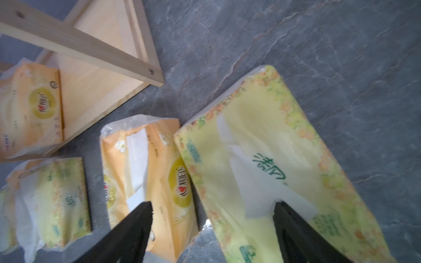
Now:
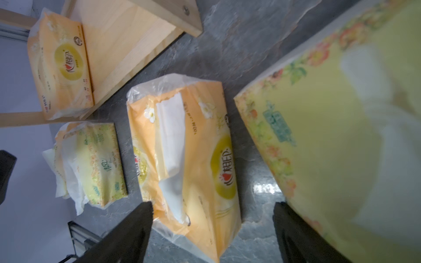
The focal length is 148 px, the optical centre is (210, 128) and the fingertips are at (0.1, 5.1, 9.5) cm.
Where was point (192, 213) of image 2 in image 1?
[155, 225]
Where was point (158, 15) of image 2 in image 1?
[127, 75]
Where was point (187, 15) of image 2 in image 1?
[152, 74]
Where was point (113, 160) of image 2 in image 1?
[78, 194]
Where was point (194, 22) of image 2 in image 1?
[157, 78]
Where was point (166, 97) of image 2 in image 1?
[134, 131]
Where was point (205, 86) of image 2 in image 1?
[165, 122]
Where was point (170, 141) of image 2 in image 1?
[136, 165]
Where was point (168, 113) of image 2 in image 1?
[136, 143]
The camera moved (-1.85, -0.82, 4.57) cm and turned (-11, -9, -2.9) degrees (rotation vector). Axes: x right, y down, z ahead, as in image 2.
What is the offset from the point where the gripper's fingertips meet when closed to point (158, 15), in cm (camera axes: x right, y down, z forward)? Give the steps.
Match in image 1: (127, 75)
Lens distortion: small, but non-square pixels can throw off triangulation
Depth by eye ≈ 10.7 cm
Right of the camera ≈ -3.8 cm
Down from the camera ≈ -7.6 cm
Offset = (right, down, depth) - fingertips = (-3.8, -7.6, 10.7) - (0.1, 5.1, 9.5) = (-3.9, -12.7, 1.2) cm
If I closed now, would that point be between the fingertips? no
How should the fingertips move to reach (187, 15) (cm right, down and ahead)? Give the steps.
Match in image 1: (152, 74)
Lens distortion: small
Corrected for the turn = (152, 74) rotated by (11, 9, 2.9) degrees = (177, 40)
Disparity in y = 40 - 15 = 25 px
Pixels from centre = 40 - 128 = -88 px
Depth = (focal length · move down - pixels from centre · move ahead) / disparity = (148 · (-0.82) - (-88) · 4.57) / 25 = (-121.36 - (-402.16)) / 25 = 280.8 / 25 = 11.2 cm
Right of the camera ≈ -1.8 cm
Down from the camera ≈ -8.0 cm
Offset = (right, down, depth) - fingertips = (-1.8, -8.0, 11.2) - (0.1, 5.1, 9.5) = (-1.9, -13.1, 1.7) cm
If I closed now, would that point be between the fingertips? no
